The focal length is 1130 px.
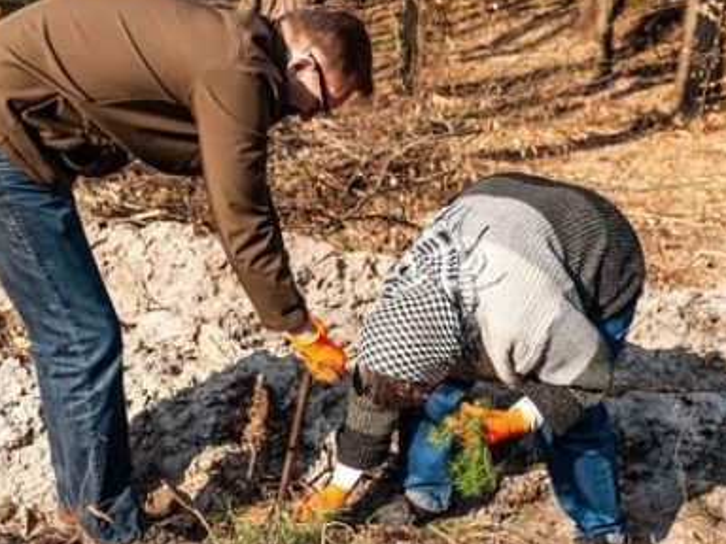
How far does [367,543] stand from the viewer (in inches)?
122

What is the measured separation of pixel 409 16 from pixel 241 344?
4.84 m

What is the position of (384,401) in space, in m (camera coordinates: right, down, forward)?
(0.05, 0.33, 2.86)

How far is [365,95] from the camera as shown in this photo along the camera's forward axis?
2562mm

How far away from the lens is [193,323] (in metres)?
4.27

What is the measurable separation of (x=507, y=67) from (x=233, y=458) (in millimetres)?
8514

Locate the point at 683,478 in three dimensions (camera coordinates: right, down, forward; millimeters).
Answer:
(1024, 662, 3670)

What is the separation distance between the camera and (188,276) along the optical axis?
475 cm

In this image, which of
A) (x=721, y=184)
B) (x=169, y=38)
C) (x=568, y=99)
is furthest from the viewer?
(x=568, y=99)

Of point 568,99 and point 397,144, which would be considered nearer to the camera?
point 397,144

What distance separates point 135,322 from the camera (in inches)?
176

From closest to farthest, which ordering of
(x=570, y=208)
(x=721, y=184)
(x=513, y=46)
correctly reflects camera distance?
(x=570, y=208) → (x=721, y=184) → (x=513, y=46)

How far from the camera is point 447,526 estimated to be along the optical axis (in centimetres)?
337

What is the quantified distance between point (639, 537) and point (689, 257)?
2.53 m

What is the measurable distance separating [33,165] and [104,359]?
1.73 feet

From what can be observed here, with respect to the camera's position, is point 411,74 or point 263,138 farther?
point 411,74

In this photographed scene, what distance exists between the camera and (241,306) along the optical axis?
15.0ft

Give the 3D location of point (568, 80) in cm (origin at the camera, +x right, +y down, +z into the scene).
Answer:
(191, -179, 1062)

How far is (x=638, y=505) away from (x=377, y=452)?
1.12 metres

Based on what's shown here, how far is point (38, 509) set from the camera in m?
3.33

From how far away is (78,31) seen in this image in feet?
8.13

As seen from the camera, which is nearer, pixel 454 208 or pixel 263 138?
pixel 263 138

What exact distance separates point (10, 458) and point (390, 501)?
1.18 meters
